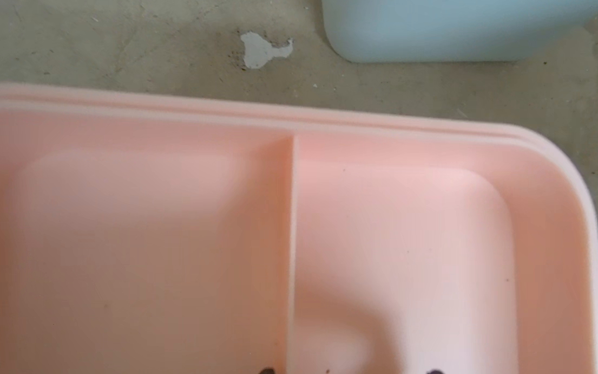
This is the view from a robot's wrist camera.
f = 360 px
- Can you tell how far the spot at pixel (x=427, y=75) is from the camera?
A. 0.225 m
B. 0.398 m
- A.
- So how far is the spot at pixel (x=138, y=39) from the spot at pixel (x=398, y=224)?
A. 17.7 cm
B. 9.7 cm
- A.
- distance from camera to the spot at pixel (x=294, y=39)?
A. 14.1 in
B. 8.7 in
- B.
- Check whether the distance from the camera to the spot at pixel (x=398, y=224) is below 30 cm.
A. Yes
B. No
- A.
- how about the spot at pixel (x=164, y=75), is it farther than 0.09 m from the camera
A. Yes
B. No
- A.
